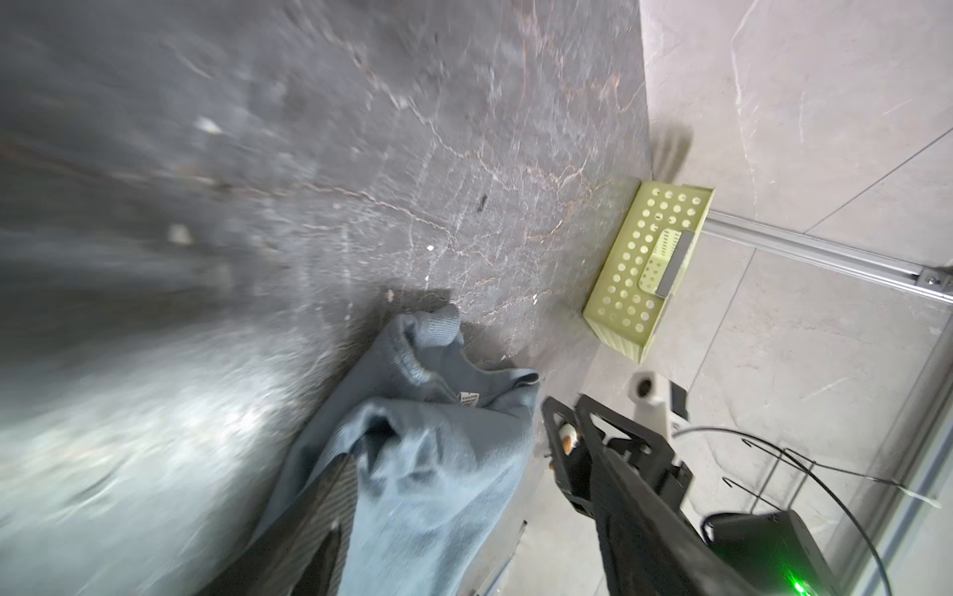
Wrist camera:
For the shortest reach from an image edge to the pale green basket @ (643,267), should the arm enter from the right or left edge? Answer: right
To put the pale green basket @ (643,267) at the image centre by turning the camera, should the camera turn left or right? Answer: right
